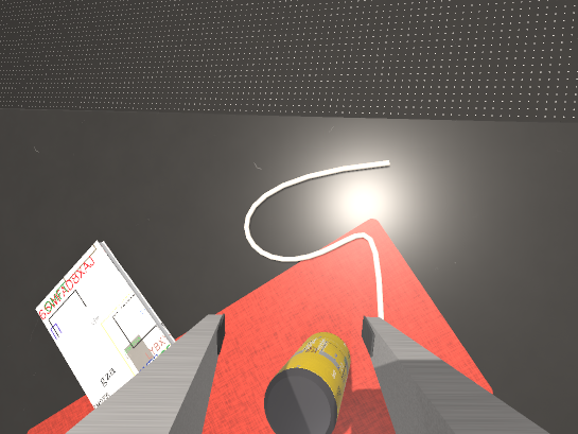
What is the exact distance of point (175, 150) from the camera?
1.423 feet

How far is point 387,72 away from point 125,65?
1.154 m

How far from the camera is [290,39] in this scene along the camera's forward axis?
1282 millimetres

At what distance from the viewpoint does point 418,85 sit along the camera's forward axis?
1131 mm

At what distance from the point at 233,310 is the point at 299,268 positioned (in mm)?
95

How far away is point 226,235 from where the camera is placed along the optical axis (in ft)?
1.305

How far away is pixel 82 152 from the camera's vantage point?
1.561 ft

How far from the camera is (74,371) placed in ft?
1.355

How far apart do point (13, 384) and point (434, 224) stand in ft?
2.008

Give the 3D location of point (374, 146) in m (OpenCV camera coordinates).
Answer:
(0.096, -0.078, 0.366)

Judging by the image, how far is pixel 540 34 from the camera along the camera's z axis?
105.6cm

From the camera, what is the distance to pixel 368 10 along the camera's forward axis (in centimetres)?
121.5

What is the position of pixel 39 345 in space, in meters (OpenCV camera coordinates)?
(-0.358, 0.185, 0.449)
